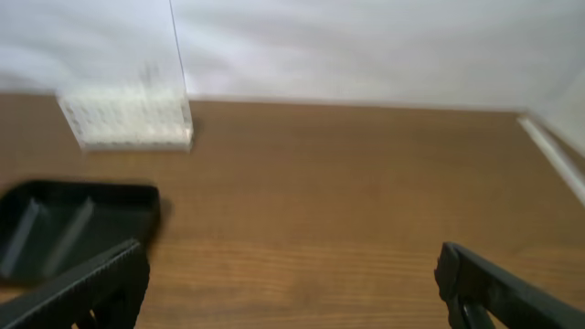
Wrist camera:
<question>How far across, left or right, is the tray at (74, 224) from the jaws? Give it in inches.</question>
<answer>10.7 to the left</answer>
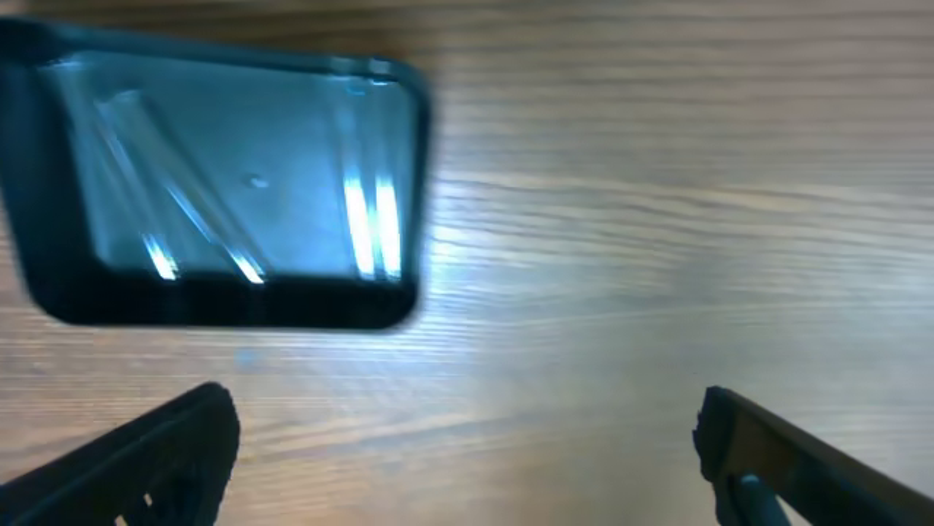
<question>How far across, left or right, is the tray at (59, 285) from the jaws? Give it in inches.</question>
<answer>8.0 to the left</answer>
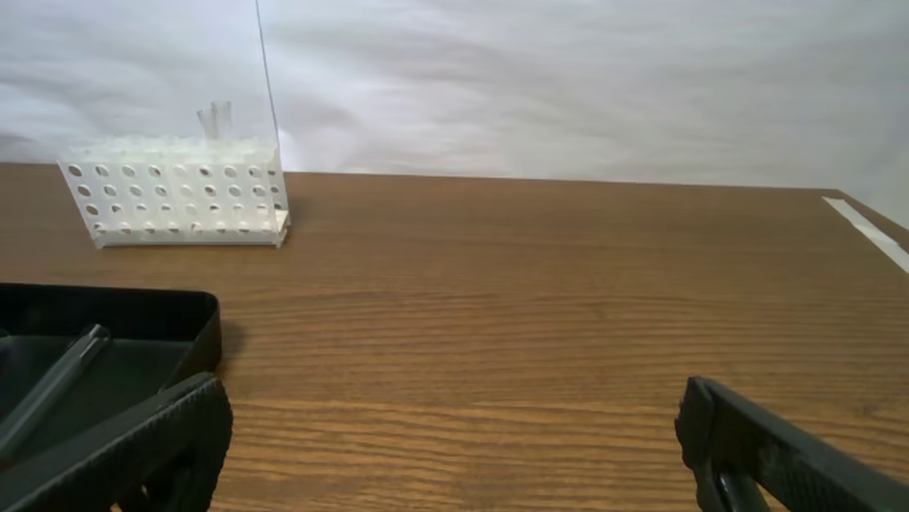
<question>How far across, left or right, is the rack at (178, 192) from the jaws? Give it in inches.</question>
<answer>10.3 to the left</answer>
